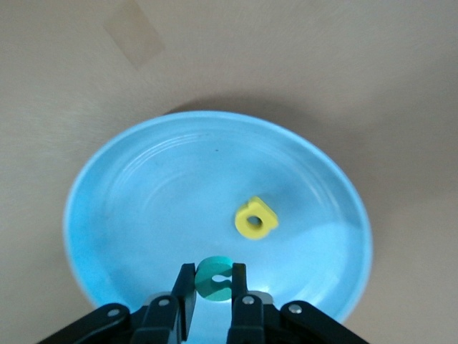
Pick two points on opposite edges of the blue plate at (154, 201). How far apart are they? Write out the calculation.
Real size: about 18.3 cm
Edge pixels: (66, 205), (367, 220)
Size in pixels = sqrt((367 - 66)^2 + (220 - 205)^2) = 301 px
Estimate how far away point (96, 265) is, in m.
0.198
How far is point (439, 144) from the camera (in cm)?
16.5
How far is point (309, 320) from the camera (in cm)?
10.2
